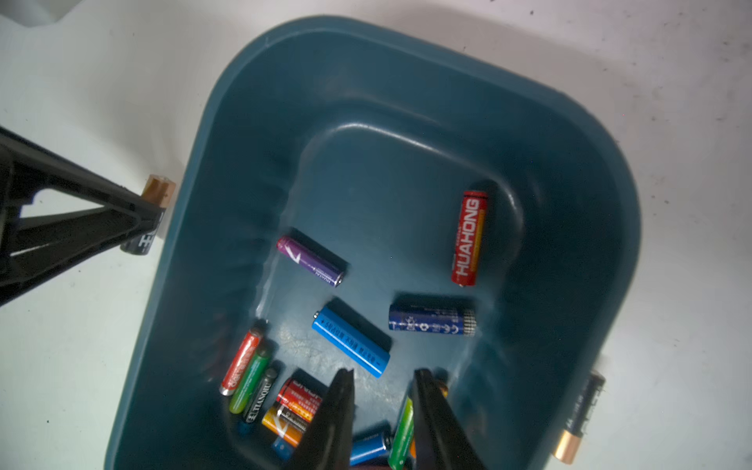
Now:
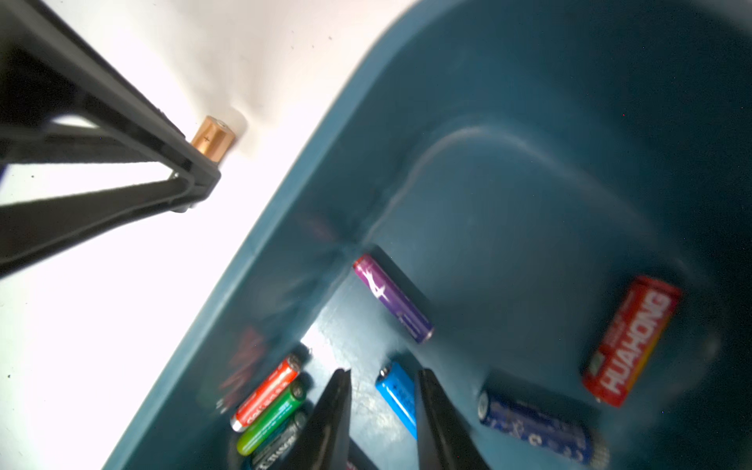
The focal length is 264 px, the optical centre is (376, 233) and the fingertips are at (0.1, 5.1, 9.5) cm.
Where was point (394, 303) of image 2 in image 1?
[310, 263]
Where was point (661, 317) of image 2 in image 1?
[477, 214]
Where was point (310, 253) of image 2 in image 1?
[232, 244]
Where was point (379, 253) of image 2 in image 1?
[295, 232]
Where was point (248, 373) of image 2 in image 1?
[221, 348]
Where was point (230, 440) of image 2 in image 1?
[223, 404]
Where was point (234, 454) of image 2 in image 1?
[228, 414]
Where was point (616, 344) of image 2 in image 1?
[459, 243]
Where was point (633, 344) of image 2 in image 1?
[466, 238]
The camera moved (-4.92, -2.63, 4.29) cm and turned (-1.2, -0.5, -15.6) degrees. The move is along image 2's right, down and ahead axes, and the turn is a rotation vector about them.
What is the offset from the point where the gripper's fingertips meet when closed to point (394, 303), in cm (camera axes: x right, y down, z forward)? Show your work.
Match in image 1: (310, 263)
Lens distortion: small
With the camera's turn undone = (310, 263) rotated by (1.2, 0.5, 15.6) degrees = (308, 239)
Disparity in x = 308 − 394 = -86 px
Pixels from centre = 308 − 376 = -68 px
Depth = (focal length × move right − pixels from centre × move ahead) ÷ disparity = (264 × (-4.92) − (-68) × 4.29) ÷ (-86) = (-1298.88 − (-291.72)) ÷ (-86) = -1007.16 ÷ (-86) = 11.7 cm
Right of the camera ≈ 0.8 cm
Down from the camera ≈ 2.9 cm
From the fingertips = (right, down, depth) − fingertips = (0.8, 2.9, 11.7) − (0.1, 5.1, 9.5) = (0.7, -2.2, 2.2) cm
Between the fingers? no
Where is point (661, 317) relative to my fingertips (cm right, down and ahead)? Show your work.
Match in image 1: (477, 214)
Lens distortion: small
With the camera's turn undone = (477, 214) rotated by (1.2, 0.5, 15.6) degrees = (482, 237)
Disparity in x = 482 − 661 = -179 px
Pixels from centre = 482 − 376 = 106 px
Depth = (focal length × move right − pixels from centre × move ahead) ÷ disparity = (264 × (-4.92) − 106 × 4.29) ÷ (-179) = (-1298.88 − 454.74) ÷ (-179) = -1753.62 ÷ (-179) = 9.8 cm
Right of the camera ≈ 10.6 cm
Down from the camera ≈ 2.9 cm
From the fingertips = (right, down, depth) − fingertips = (10.6, 2.9, 9.8) − (0.1, 5.1, 9.5) = (10.5, -2.2, 0.3) cm
Between the fingers? no
